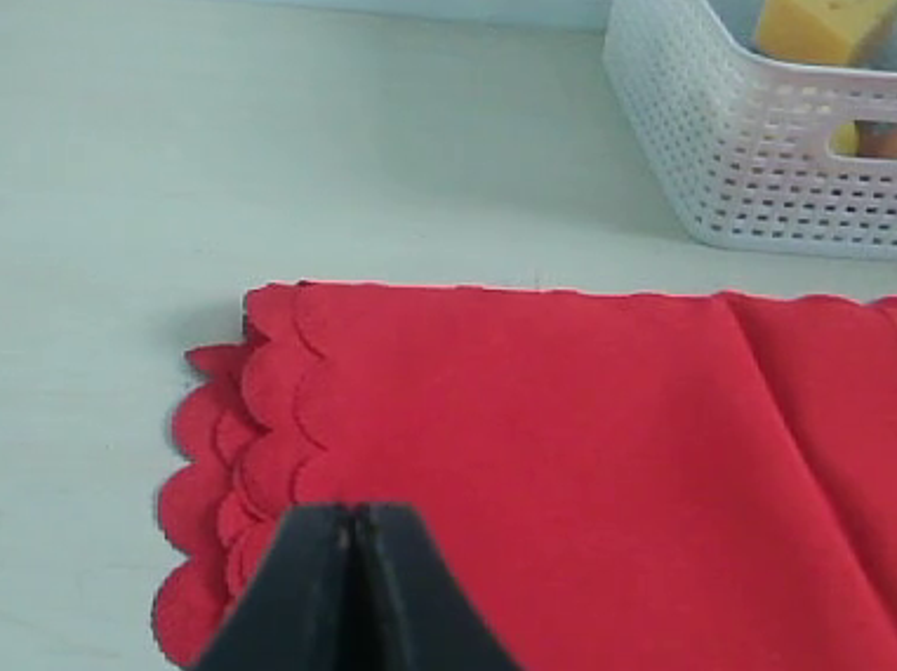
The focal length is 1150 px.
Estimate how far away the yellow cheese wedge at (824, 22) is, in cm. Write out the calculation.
Physical size: about 6.0 cm
Edges: (759, 22), (895, 22)
Size in pixels = 895 - 759 = 136 px
Distance = focal length * physical size / size in pixels = 1150 * 6.0 / 136 = 50.7 cm
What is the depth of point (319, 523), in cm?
10.9
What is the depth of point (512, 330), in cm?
42.1
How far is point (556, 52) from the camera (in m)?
0.65
